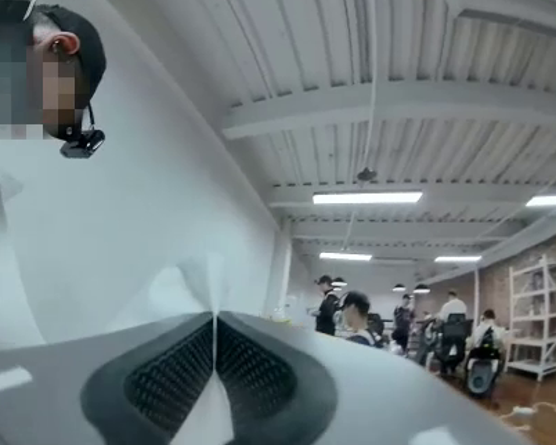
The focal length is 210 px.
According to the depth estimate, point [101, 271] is 86cm from the camera.
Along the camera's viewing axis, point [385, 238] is 428cm out.
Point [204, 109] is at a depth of 156cm.
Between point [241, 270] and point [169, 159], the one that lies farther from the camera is point [241, 270].
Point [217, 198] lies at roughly 207cm from the camera.
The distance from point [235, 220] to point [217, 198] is 51cm.
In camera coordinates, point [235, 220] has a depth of 252cm.
